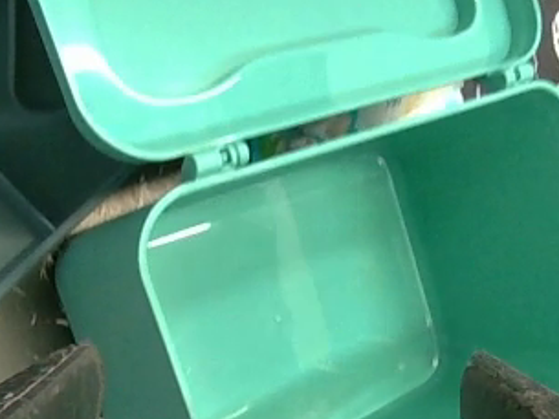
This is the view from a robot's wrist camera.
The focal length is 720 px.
Operator: From this vantage point, how far off is the surface at (440,236)?
Robot: The picture puts the surface at (440,236) at a depth of 40.4 cm.
Operator: Does the camera see the surface at (70,257) from a shorter distance than the surface at (539,319)?
Robot: Yes
Operator: What's the distance between the surface at (70,257) and the surface at (21,130)?
Robot: distance from the surface at (70,257) to the surface at (21,130) is roughly 6.5 cm
Operator: Estimate the distance that separates the surface at (440,236) and the surface at (539,319).
Robot: The surface at (440,236) and the surface at (539,319) sit about 7.3 cm from each other.
Operator: Is it the case that the surface at (358,229) is closer to the camera than the surface at (21,130)?
Robot: No
